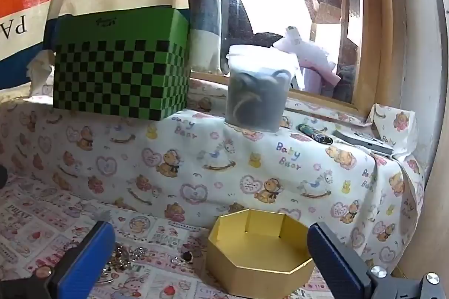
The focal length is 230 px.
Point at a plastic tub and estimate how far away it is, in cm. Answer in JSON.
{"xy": [261, 73], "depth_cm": 25.4}
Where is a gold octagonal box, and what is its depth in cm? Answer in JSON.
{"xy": [257, 252], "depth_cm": 26.2}
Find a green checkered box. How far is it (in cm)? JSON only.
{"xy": [117, 62], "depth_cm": 23.3}
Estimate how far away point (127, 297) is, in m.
0.169
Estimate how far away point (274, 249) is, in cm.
26.9
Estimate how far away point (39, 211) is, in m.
0.244
